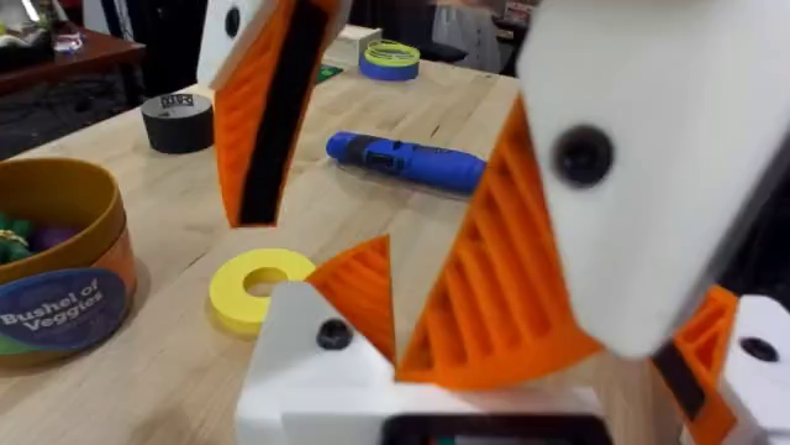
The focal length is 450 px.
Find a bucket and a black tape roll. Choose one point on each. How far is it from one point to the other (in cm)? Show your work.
Bucket: at (56, 272), depth: about 27.4 cm
Black tape roll: at (179, 121), depth: about 55.4 cm
Gap in the image plane: about 16.7 cm
Depth gap = 55.4 - 27.4 = 28.0 cm
Distance = sqrt(gap in the image plane^2 + depth gap^2) = sqrt(16.7^2 + 28.0^2) = 32.6 cm
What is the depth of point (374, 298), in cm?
12.4
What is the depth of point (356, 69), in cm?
88.6
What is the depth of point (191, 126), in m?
0.563
